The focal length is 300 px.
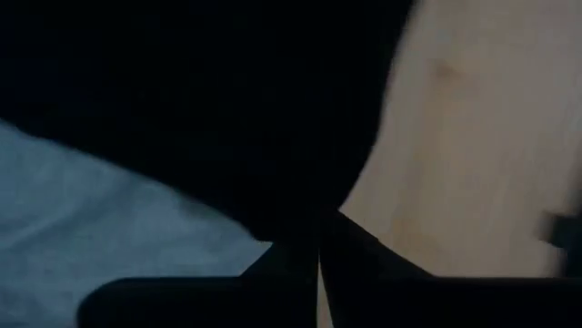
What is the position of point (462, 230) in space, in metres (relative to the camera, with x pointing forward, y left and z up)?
(0.244, -0.141, -0.053)

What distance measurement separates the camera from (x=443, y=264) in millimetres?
248

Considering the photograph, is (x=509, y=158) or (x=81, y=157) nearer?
(x=81, y=157)

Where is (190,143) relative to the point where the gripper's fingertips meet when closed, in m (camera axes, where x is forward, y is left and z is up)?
(0.091, 0.080, 0.035)

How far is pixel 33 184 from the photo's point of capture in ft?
0.63

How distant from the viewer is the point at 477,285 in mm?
35

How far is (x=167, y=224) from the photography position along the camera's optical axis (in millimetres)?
207

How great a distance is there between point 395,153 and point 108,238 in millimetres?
217

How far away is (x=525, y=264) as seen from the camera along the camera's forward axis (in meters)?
0.26

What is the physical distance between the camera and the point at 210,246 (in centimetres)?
21.3

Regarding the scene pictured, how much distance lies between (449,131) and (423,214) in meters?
0.07

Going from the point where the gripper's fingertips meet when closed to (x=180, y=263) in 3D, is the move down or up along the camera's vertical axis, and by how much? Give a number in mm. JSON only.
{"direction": "down", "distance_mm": 51}

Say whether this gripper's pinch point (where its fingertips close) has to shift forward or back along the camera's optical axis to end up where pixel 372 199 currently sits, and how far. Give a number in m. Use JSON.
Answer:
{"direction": "forward", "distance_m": 0.120}

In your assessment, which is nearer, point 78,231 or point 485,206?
point 78,231

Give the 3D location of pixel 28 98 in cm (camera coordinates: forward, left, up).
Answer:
(18.5, 16.8, 4.3)

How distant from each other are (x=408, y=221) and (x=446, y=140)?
7.0 centimetres

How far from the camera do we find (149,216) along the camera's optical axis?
20.5 cm

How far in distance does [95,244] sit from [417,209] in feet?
0.79

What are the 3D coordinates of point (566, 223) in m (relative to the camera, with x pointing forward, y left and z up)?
(0.254, -0.239, -0.049)

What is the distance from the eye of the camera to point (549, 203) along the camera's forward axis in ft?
0.82

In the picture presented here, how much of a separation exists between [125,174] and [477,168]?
26.7cm

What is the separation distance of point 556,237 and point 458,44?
0.624 ft

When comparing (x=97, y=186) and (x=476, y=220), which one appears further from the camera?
(x=476, y=220)

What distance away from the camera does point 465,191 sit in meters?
0.24

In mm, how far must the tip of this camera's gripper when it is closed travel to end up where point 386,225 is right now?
144
